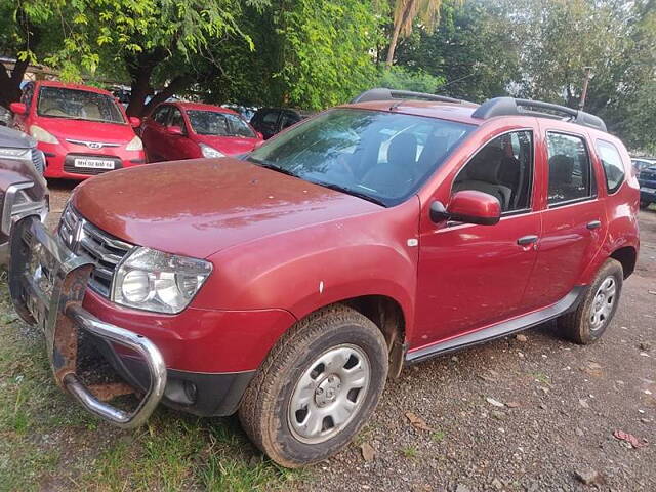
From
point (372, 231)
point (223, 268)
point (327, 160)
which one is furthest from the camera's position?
point (327, 160)

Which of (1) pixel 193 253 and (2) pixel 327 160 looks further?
(2) pixel 327 160

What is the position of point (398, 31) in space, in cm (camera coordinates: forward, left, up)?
(1931, -255, 780)

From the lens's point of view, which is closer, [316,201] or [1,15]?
[316,201]

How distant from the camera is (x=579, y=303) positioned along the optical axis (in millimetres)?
4234

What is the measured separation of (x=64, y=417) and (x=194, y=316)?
1.13 m

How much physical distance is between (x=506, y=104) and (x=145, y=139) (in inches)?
345

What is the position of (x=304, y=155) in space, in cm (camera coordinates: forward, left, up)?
(340, 15, 58)

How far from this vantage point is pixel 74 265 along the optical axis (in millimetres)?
2133

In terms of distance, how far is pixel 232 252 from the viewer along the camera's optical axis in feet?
6.95

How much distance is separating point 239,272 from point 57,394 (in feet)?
4.77

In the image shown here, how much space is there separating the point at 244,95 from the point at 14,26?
623 cm

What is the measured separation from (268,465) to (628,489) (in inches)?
74.5

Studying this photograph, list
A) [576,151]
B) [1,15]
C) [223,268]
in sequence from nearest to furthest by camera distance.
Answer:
[223,268] → [576,151] → [1,15]

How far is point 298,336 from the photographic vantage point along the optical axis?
232 centimetres

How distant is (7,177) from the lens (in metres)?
3.63

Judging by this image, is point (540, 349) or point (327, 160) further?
point (540, 349)

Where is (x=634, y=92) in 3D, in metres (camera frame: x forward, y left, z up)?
(25.25, -14.57, 7.27)

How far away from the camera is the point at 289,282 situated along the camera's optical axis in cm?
218

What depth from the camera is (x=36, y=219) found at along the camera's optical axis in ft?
8.71

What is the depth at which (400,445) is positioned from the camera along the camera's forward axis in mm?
2840

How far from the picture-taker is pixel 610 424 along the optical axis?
3.38 metres

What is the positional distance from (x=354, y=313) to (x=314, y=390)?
1.31 ft
